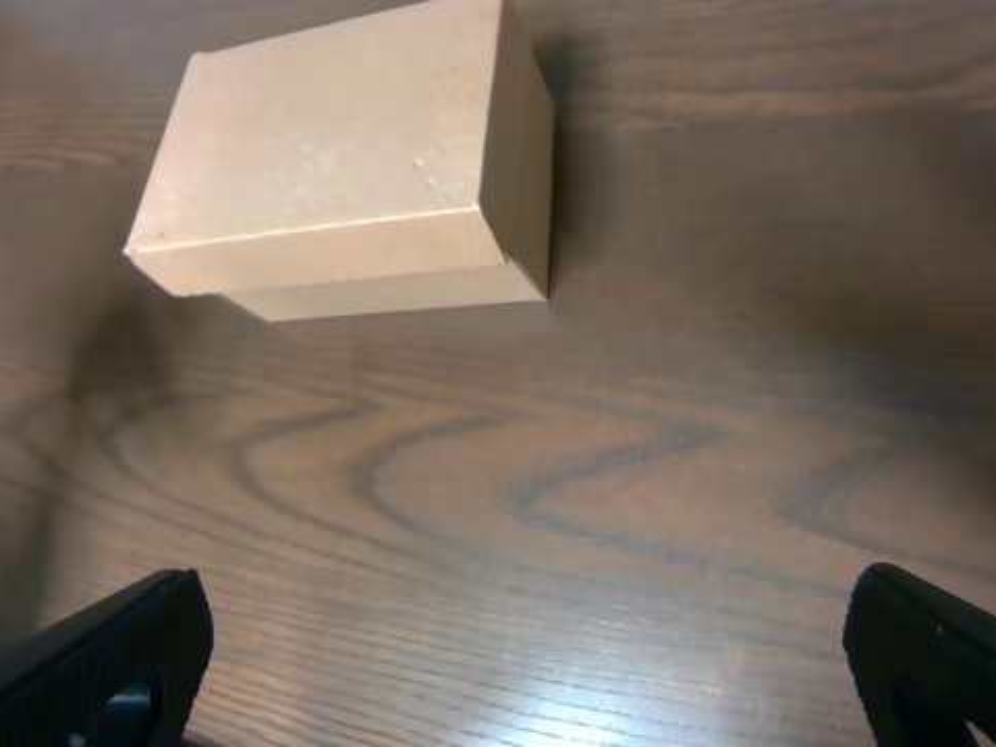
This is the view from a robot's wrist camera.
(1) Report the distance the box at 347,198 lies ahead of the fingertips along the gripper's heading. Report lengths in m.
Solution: approx. 0.238m
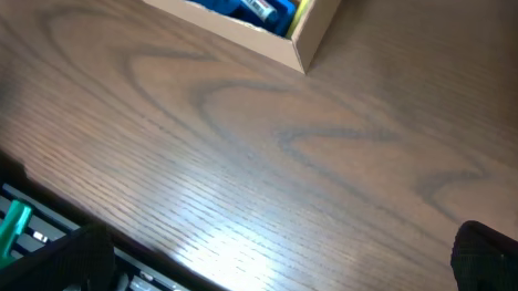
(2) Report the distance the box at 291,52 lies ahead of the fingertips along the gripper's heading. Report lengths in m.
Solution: approx. 0.207m
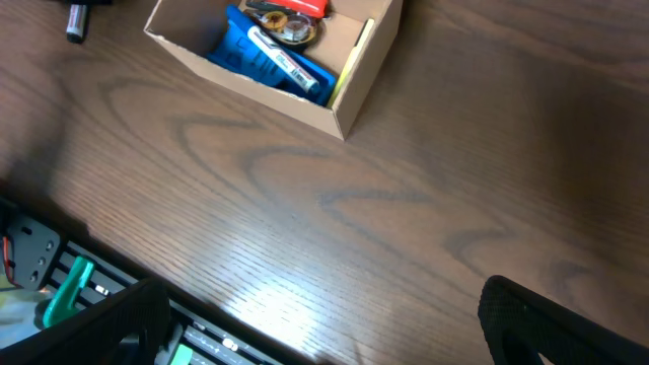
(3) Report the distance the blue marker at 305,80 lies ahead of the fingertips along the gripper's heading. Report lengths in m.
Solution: approx. 0.259m
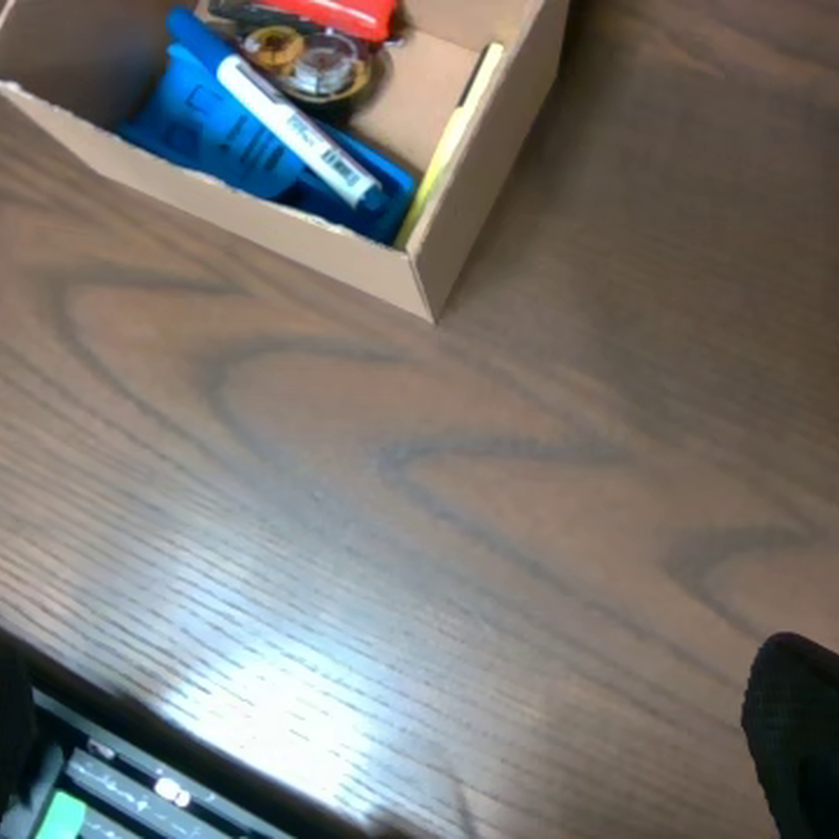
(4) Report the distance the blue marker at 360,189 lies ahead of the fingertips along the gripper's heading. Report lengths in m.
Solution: approx. 0.263m
